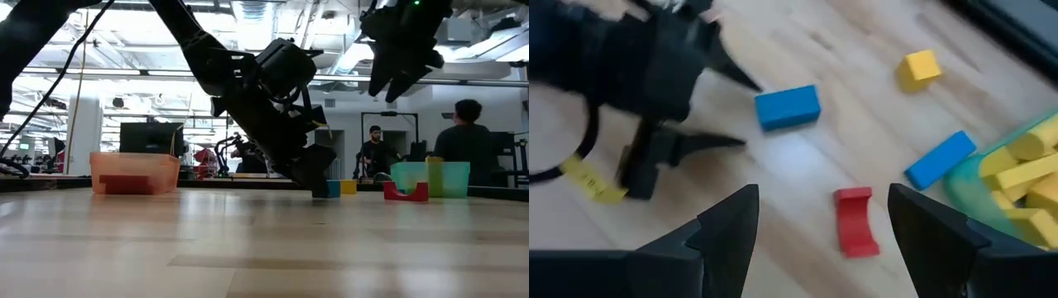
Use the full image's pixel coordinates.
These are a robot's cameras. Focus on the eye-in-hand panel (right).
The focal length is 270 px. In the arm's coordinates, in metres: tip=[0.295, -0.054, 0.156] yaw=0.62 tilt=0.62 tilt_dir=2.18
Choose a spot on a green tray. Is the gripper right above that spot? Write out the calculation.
Green tray: pixel (958, 186)
Spot straight below the gripper: (807, 210)
Offset right in the picture: about 0.146 m
Offset up in the picture: about 0.022 m
Picture right, in the arm's axes = (cos(yaw), sin(yaw)) = (cos(0.62), sin(0.62)) = (0.814, 0.581)
Picture up, in the arm's axes = (-sin(yaw), cos(yaw)) = (-0.581, 0.814)
Move = offset right * picture right + offset up * picture up = 0.146 * (0.814, 0.581) + 0.022 * (-0.581, 0.814) = (0.106, 0.103) m
New position = tip + move = (0.295, -0.054) + (0.106, 0.103) = (0.401, 0.049) m
Distance to move = sqrt(0.106^2 + 0.103^2) = 0.148 m
Lined up (within 0.02 m)? 0.148 >= 0.02, so no
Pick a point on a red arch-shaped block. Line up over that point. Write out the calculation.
Red arch-shaped block: pixel (853, 218)
Spot straight below the gripper: (807, 210)
Offset right in the picture: about 0.044 m
Offset up in the picture: about -0.008 m
Picture right, in the arm's axes = (cos(yaw), sin(yaw)) = (cos(0.62), sin(0.62)) = (0.814, 0.581)
Picture up, in the arm's axes = (-sin(yaw), cos(yaw)) = (-0.581, 0.814)
Move = offset right * picture right + offset up * picture up = 0.044 * (0.814, 0.581) + (-0.008) * (-0.581, 0.814) = (0.040, 0.019) m
New position = tip + move = (0.295, -0.054) + (0.040, 0.019) = (0.335, -0.035) m
Distance to move = sqrt(0.040^2 + 0.019^2) = 0.044 m
Lined up already (within 0.02 m)? 0.044 >= 0.02, so no
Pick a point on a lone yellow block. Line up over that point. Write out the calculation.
Lone yellow block: pixel (919, 68)
Spot straight below the gripper: (807, 210)
Offset right in the picture: about 0.116 m
Offset up in the picture: about 0.141 m
Picture right, in the arm's axes = (cos(yaw), sin(yaw)) = (cos(0.62), sin(0.62)) = (0.814, 0.581)
Picture up, in the arm's axes = (-sin(yaw), cos(yaw)) = (-0.581, 0.814)
Move = offset right * picture right + offset up * picture up = 0.116 * (0.814, 0.581) + 0.141 * (-0.581, 0.814) = (0.013, 0.182) m
New position = tip + move = (0.295, -0.054) + (0.013, 0.182) = (0.308, 0.128) m
Distance to move = sqrt(0.013^2 + 0.182^2) = 0.182 m
Lined up already (within 0.02 m)? 0.182 >= 0.02, so no
